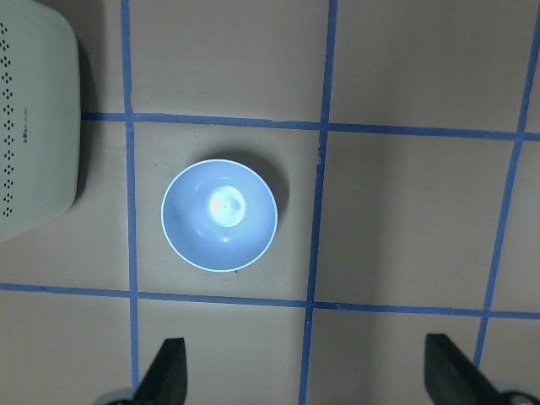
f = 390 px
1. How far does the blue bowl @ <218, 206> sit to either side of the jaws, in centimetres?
left: 8.3 cm
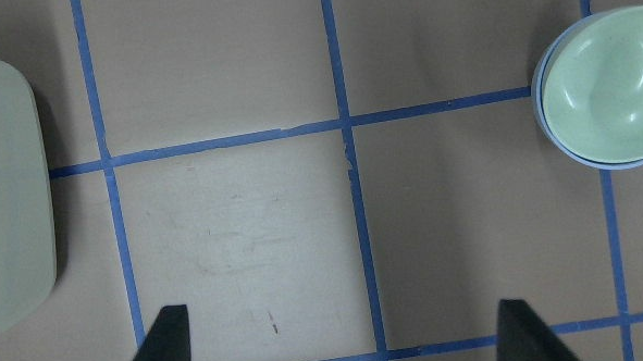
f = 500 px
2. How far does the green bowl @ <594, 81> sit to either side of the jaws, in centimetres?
right: 23.5 cm
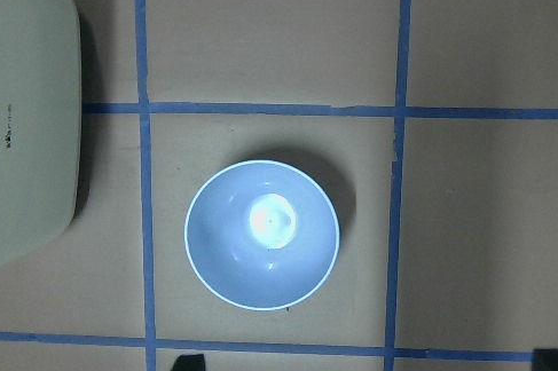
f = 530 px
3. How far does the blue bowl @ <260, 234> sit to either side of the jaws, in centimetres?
left: 7.3 cm
